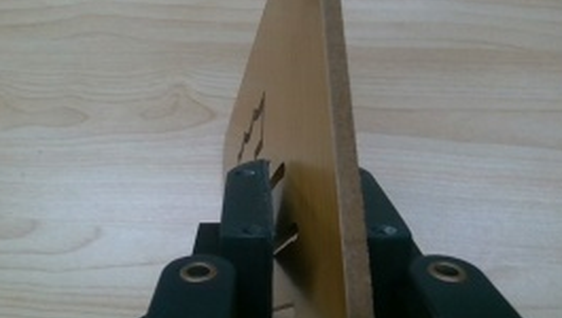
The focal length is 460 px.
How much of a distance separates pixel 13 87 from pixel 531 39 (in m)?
0.26

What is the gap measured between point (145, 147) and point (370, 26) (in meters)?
0.13

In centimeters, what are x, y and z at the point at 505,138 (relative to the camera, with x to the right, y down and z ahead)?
(9.8, -0.9, 20.6)

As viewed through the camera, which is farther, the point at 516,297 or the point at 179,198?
the point at 179,198

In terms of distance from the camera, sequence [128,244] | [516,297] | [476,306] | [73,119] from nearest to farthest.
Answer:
[476,306] → [516,297] → [128,244] → [73,119]

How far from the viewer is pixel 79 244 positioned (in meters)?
0.21

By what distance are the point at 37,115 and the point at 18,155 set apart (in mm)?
23

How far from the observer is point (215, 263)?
0.07 meters

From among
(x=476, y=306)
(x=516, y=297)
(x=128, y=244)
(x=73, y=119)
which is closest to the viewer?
(x=476, y=306)

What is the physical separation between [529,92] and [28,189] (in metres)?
0.24

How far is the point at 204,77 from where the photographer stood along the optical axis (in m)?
0.23

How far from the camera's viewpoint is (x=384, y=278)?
0.247ft

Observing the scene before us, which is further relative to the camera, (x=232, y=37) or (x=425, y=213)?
(x=232, y=37)

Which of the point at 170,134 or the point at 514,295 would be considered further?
the point at 170,134

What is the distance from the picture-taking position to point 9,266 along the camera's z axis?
20.7cm

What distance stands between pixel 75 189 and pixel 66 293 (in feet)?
0.16

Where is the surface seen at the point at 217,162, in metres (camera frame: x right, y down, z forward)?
(-0.030, 0.002, 0.216)

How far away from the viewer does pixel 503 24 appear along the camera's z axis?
8.91 inches

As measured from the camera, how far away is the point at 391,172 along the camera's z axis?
206 mm

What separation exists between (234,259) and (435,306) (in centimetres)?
3.2

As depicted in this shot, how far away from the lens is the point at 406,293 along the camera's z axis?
0.07m

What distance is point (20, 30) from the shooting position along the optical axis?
0.26 m

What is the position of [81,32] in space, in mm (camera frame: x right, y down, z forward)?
(-111, -70, 252)
